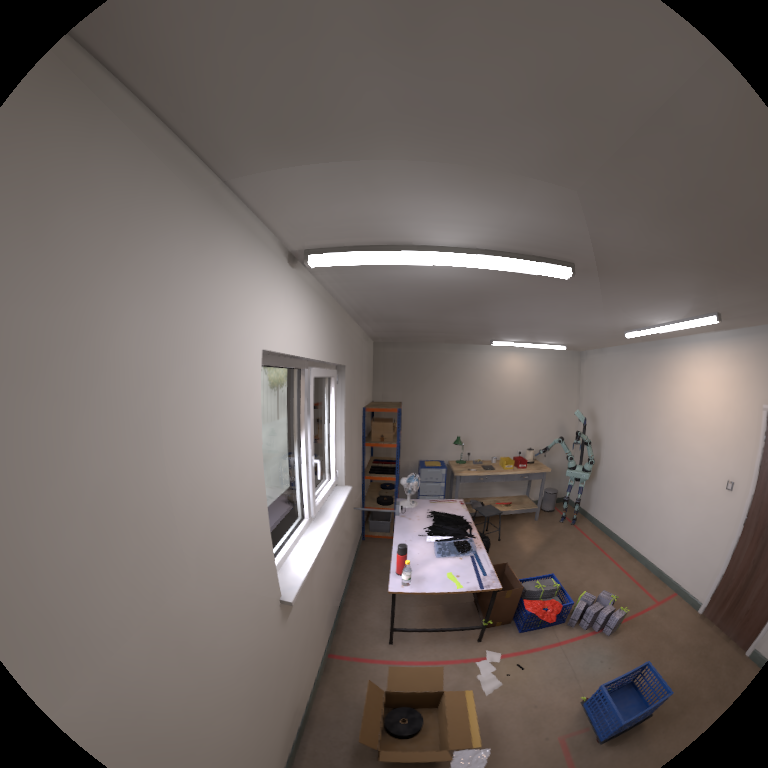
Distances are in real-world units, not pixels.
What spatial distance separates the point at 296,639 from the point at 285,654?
166 mm

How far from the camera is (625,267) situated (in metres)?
0.902

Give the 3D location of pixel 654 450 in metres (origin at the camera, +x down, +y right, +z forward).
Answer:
(0.787, 3.203, 2.227)

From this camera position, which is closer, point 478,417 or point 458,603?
point 458,603

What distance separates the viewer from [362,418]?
10.964ft

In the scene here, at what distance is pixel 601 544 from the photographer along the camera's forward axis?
2.619 m

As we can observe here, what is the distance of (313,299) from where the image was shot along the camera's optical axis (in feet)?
4.839

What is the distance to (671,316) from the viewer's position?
1.354m

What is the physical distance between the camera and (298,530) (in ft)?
4.950

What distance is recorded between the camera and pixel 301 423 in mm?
1656

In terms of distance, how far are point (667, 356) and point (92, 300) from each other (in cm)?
412.1

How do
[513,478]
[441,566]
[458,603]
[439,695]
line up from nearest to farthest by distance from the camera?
[439,695] < [441,566] < [458,603] < [513,478]

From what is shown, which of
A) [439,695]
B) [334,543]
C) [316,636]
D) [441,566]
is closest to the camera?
[439,695]

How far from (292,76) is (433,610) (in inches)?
128.82

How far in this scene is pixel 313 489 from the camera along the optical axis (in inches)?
67.88

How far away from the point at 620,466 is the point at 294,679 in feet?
13.891

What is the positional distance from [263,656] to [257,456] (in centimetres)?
86.4

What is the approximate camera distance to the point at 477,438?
4.254 m

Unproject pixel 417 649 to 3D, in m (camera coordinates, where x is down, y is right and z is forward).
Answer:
(2.129, 0.269, 1.572)

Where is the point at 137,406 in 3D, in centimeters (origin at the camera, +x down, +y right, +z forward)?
(4.4, -47.7, 40.6)

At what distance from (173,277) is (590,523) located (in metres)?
5.160

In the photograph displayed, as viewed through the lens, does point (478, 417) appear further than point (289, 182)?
Yes

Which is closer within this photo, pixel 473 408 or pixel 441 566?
pixel 441 566
